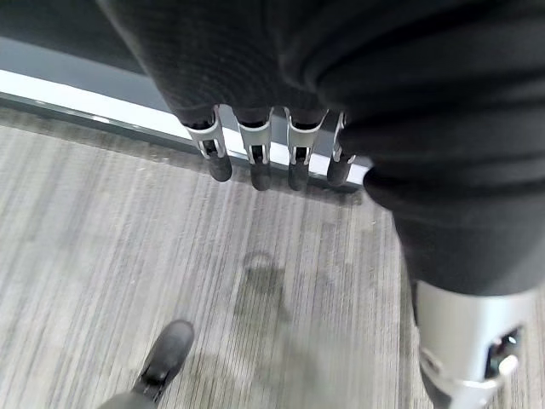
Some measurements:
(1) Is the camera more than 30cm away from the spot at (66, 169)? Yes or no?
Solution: yes
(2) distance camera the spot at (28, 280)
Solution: 45.9cm.
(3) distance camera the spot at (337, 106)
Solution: Estimated at 6.9cm.
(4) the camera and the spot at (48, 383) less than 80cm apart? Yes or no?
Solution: yes
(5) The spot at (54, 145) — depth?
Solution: Depth: 51.3cm.
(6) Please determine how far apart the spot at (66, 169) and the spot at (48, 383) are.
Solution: It's about 37.3cm.
